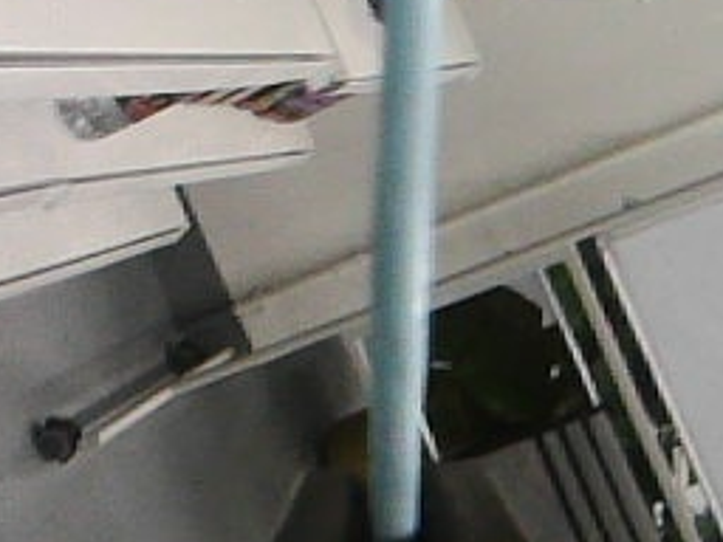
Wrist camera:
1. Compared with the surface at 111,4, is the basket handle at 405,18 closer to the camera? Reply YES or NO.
YES.
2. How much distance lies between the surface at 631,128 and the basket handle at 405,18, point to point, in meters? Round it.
2.22 meters.
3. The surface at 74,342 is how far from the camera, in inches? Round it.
83 inches.
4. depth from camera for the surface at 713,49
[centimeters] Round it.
219 centimeters.
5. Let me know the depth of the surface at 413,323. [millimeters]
98 millimeters.
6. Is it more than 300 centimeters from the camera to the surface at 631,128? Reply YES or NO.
NO.
